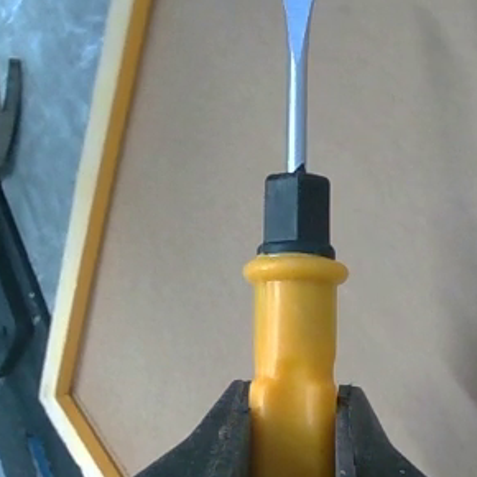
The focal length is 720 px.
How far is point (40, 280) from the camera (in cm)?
37.3
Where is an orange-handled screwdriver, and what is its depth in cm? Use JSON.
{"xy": [293, 412], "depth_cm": 12.0}
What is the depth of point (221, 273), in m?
0.250
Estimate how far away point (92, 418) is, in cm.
34.0
